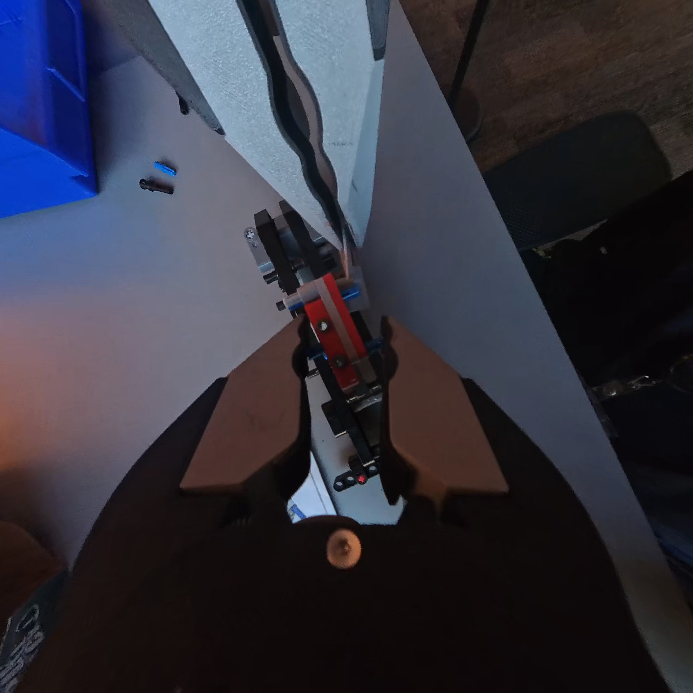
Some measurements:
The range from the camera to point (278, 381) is 9.2 centimeters.
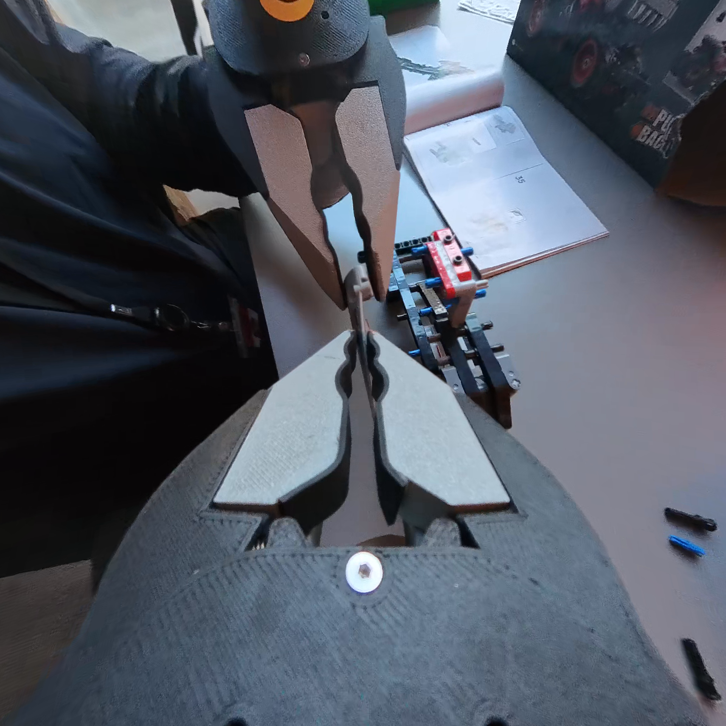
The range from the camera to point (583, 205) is 28.8 centimeters.
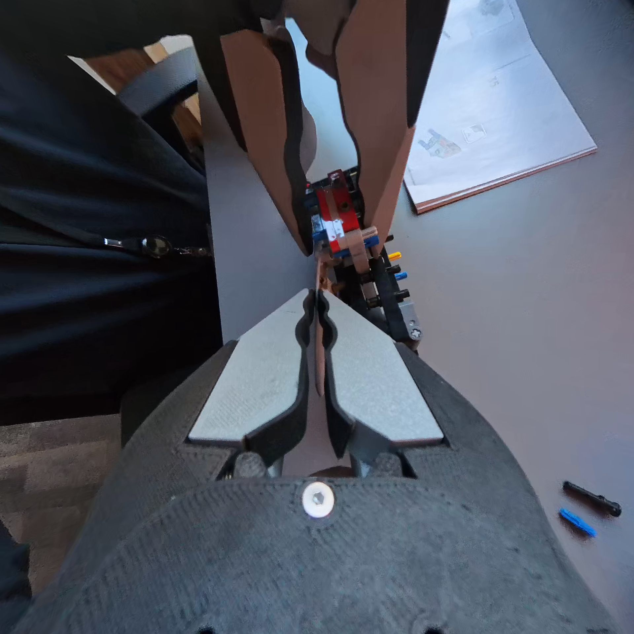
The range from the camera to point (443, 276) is 20.2 centimeters.
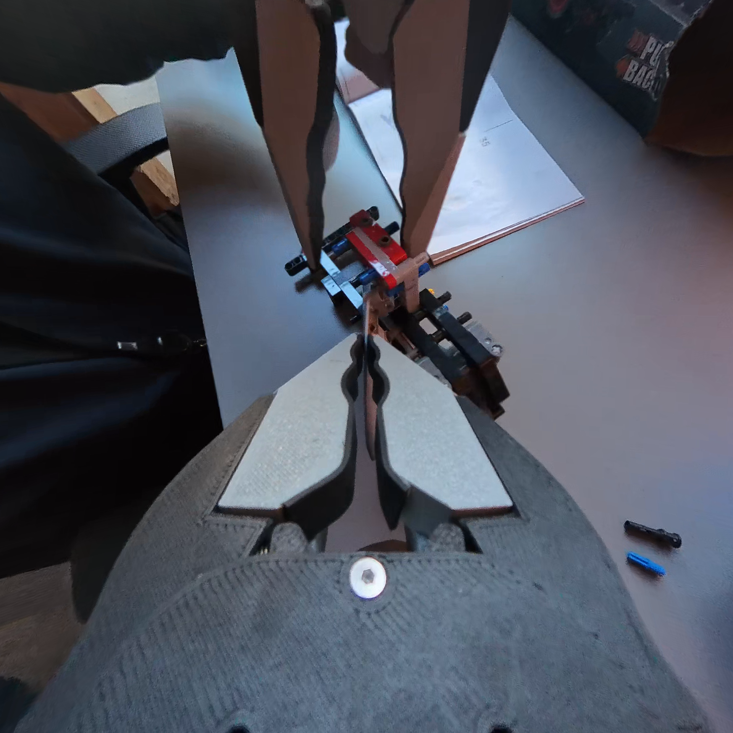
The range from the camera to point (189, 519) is 6.2 centimeters.
